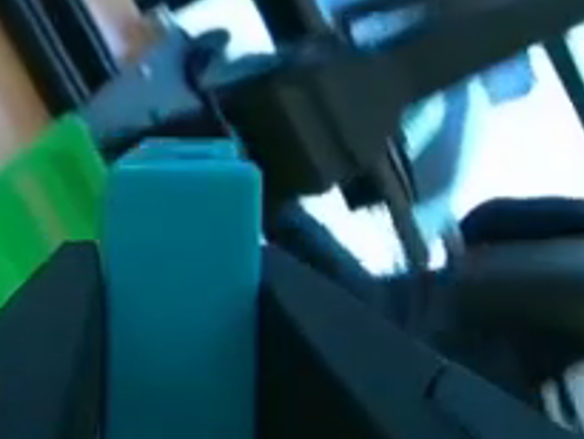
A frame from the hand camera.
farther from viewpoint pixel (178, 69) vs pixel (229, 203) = pixel (178, 69)
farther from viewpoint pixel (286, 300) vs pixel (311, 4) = pixel (311, 4)
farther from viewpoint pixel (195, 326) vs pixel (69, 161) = pixel (69, 161)
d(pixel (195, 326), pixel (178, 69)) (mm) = 572
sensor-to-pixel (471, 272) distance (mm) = 226
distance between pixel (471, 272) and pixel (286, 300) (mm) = 139
